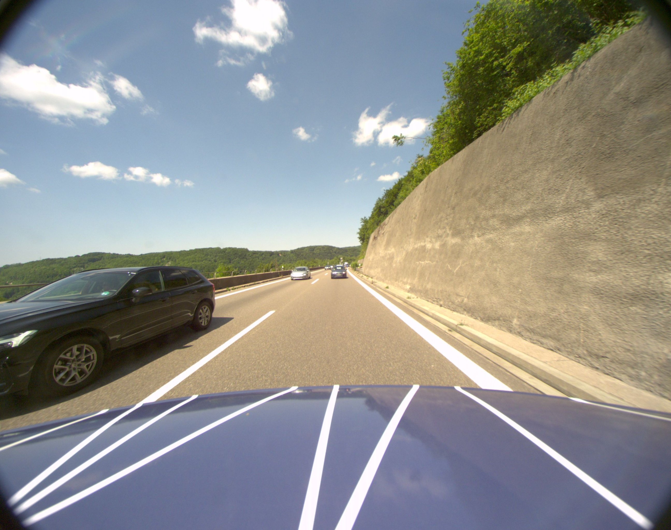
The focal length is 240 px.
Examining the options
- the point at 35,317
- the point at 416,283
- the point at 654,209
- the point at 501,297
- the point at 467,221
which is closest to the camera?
the point at 654,209

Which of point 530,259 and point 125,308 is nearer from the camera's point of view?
point 125,308

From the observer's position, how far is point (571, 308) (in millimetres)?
3314

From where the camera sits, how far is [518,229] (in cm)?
473

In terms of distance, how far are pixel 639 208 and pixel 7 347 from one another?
291 inches

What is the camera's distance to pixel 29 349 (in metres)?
2.71

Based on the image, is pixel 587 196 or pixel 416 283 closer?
pixel 587 196

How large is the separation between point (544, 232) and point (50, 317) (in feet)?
25.4

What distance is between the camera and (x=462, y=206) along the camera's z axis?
7292 millimetres

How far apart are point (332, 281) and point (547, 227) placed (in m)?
19.3

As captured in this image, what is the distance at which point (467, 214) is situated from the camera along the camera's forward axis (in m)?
6.87

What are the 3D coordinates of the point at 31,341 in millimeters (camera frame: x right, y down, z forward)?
(-3480, 844, 2689)

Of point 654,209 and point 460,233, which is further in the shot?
point 460,233

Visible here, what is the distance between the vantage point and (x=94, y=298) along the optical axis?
15.5 feet

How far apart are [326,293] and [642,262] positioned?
11693mm

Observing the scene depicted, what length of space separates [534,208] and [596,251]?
1520 millimetres

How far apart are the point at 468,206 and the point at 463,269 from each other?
1.95 metres

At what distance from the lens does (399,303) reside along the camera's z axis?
9311mm

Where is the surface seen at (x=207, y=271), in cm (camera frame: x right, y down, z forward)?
(-2239, 72, 4089)

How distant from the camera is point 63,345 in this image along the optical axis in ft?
9.49

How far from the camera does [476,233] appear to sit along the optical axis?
20.1 feet

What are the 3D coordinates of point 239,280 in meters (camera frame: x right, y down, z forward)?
(-7.58, 0.99, 18.40)

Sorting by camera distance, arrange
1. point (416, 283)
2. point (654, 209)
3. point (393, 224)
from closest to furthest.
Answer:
point (654, 209), point (416, 283), point (393, 224)
